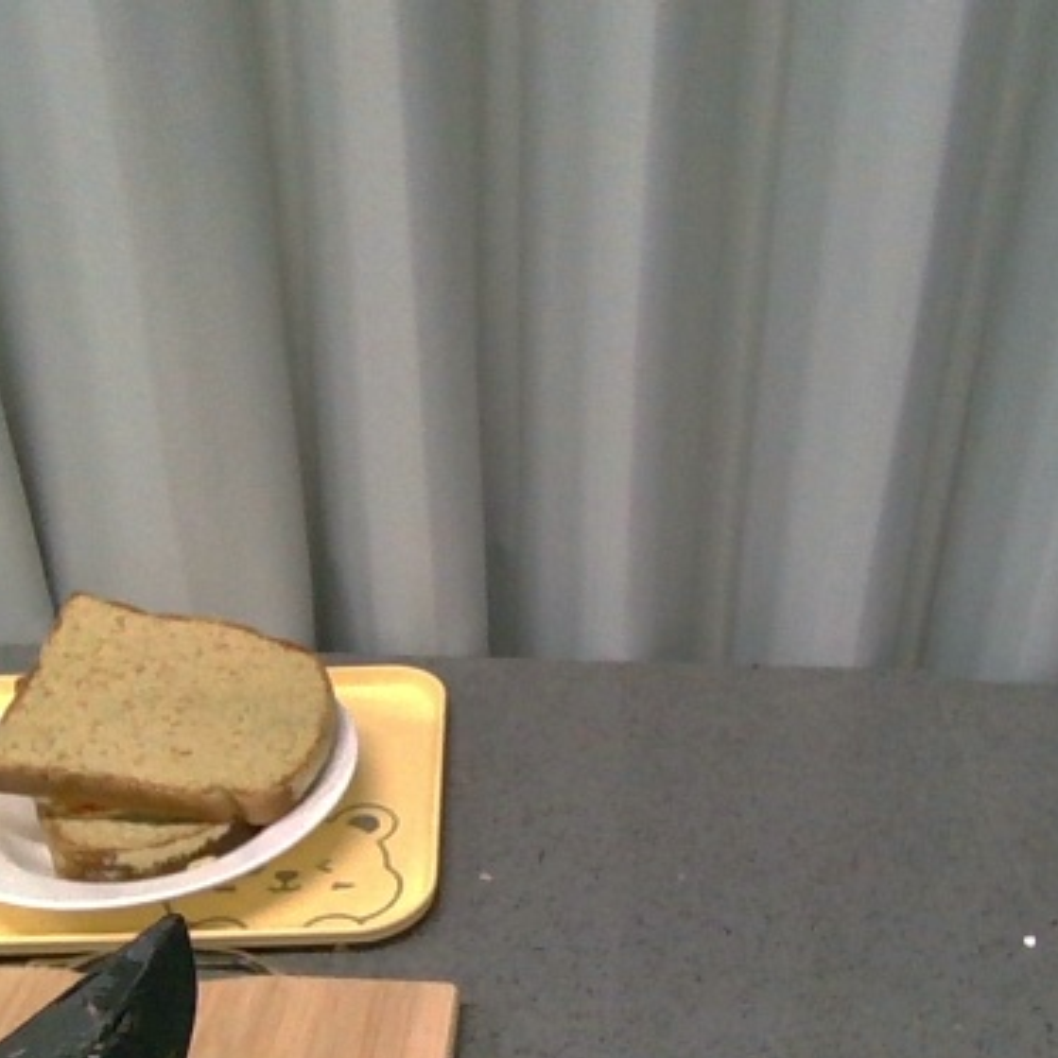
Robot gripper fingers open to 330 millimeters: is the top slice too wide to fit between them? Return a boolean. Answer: false
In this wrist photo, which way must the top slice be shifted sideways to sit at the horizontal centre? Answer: right
